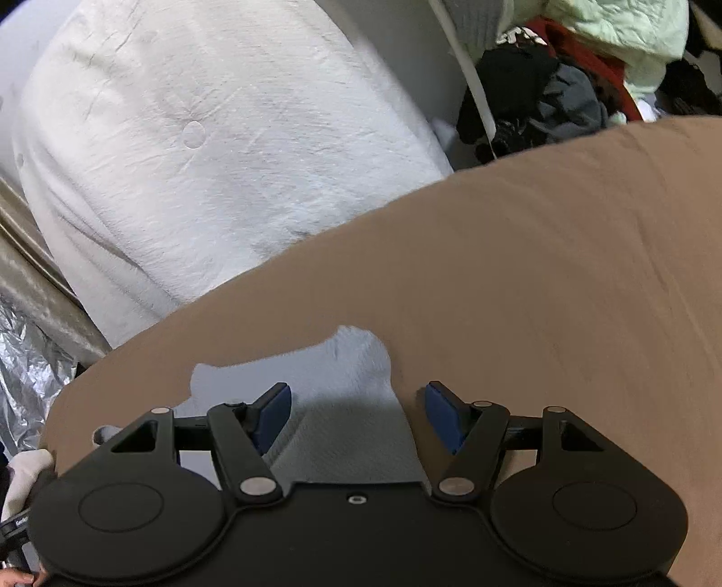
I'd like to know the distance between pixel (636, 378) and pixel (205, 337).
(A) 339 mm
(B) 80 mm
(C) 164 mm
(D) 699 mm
(A)
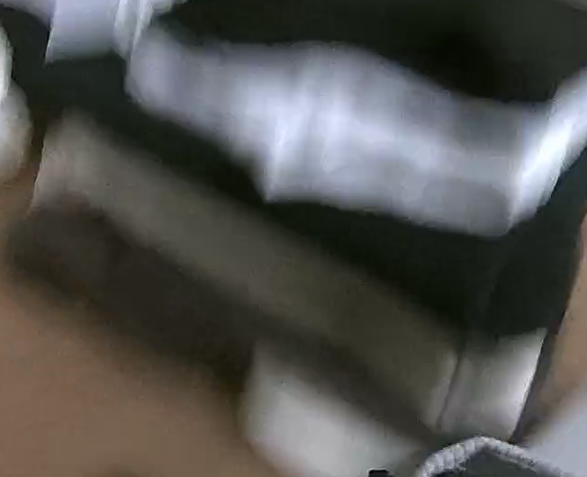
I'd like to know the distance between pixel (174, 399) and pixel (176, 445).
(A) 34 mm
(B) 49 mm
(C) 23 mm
(C)
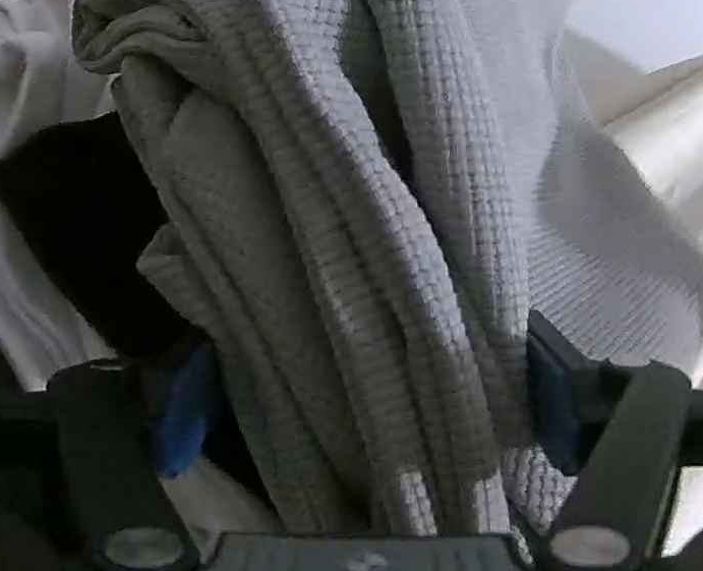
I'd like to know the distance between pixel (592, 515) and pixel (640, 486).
8 mm
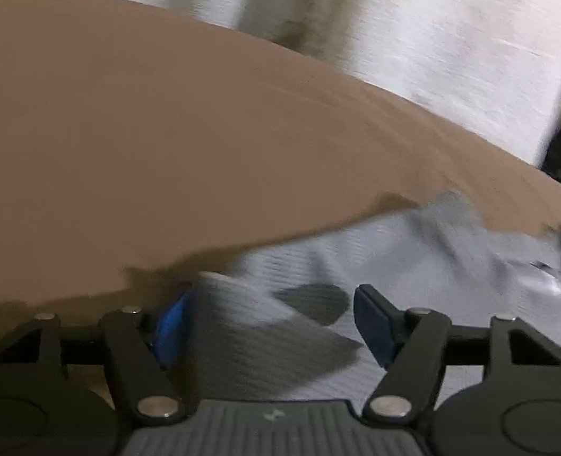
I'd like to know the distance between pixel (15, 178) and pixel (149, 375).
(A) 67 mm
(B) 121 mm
(B)
